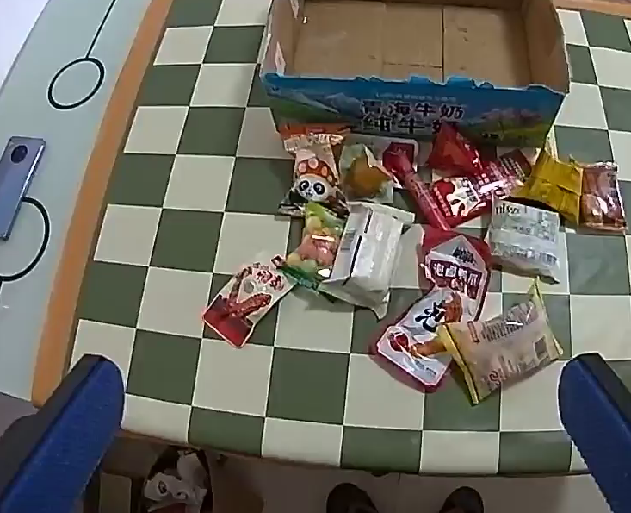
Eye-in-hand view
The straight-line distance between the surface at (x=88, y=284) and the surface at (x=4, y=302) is 4.7in.
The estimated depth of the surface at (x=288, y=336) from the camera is 19.8in.
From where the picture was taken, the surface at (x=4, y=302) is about 21.5in away.
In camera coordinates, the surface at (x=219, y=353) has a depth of 19.8in.
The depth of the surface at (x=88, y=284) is 21.3in.
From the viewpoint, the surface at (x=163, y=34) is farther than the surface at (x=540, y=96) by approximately 8.3in.
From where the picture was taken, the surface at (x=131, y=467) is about 42.4in away.
